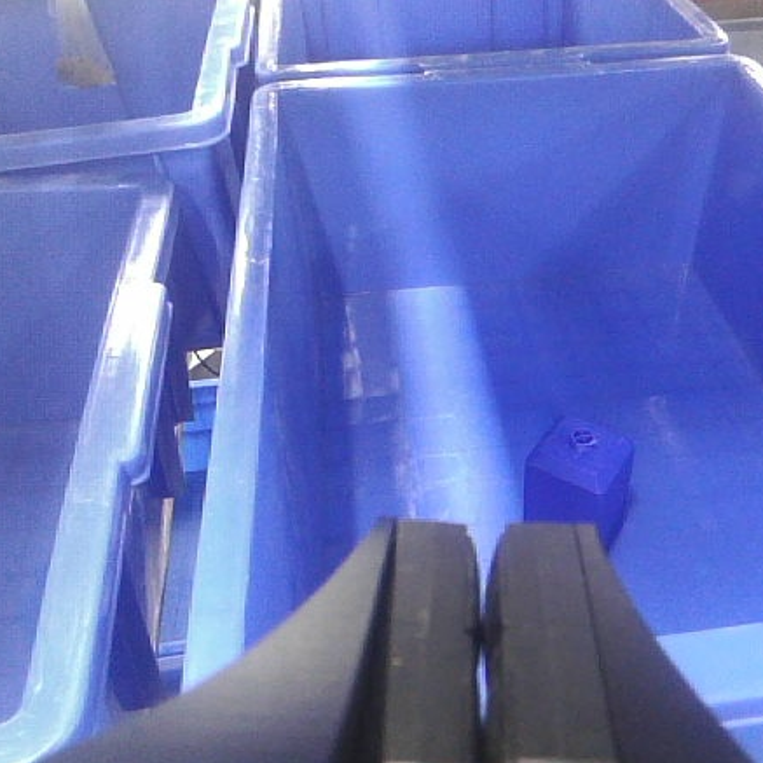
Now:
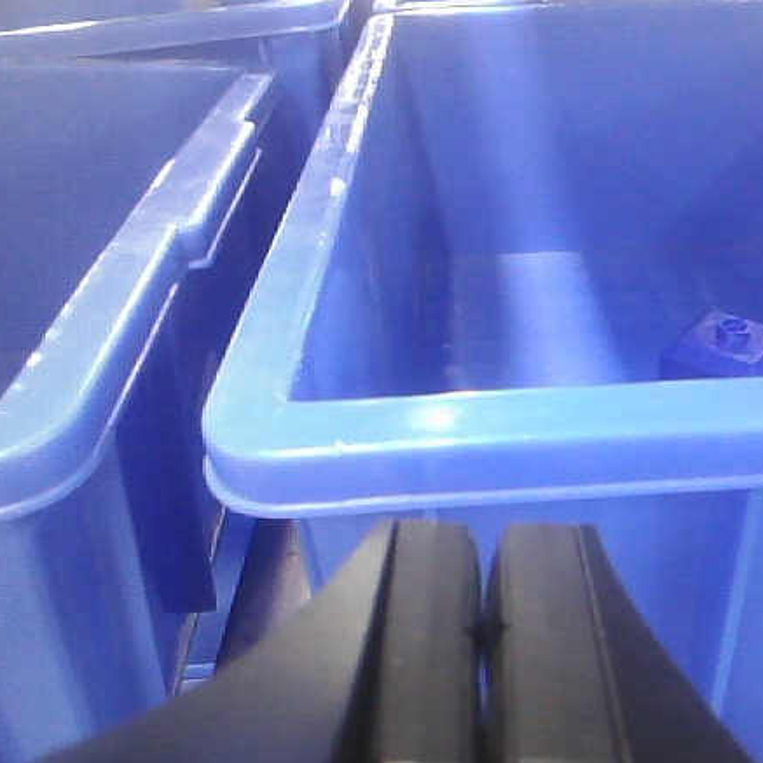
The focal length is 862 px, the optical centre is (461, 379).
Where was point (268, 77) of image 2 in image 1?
[166, 200]
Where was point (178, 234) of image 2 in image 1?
[122, 466]
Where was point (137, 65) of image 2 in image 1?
[36, 184]
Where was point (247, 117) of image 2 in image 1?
[156, 277]
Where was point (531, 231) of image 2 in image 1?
[418, 270]
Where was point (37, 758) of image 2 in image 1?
out of view
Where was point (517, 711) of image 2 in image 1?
on the gripper
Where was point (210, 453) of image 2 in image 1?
hidden
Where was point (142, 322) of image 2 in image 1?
[108, 583]
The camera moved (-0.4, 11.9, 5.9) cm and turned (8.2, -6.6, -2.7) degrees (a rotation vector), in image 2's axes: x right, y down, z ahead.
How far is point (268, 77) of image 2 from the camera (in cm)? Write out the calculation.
Same point in image 1: (166, 200)
Lens distortion: small
With the camera's turn undone = (166, 200) rotated by (-8.2, 6.6, 2.7) degrees = (283, 319)
Disparity in y = 319 − 77 = 242 px
Pixels from centre = 319 − 379 = -60 px
Depth = (focal length × move down − pixels from centre × move ahead) ÷ disparity = (862 × 11.9 − (-60) × 5.9) ÷ 242 = (10257.8 − (-354)) ÷ 242 = 10611.8 ÷ 242 = 43.9 cm
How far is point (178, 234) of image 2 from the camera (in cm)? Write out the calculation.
Same point in image 1: (122, 466)
Lens distortion: small
With the camera's turn undone = (122, 466) rotated by (-8.2, 6.6, 2.7) degrees = (219, 574)
Disparity in y = 574 − 234 = 340 px
Pixels from centre = 574 − 379 = 195 px
Depth = (focal length × move down − pixels from centre × move ahead) ÷ disparity = (862 × 11.9 − 195 × 5.9) ÷ 340 = (10257.8 − 1150.5) ÷ 340 = 9107.3 ÷ 340 = 26.8 cm
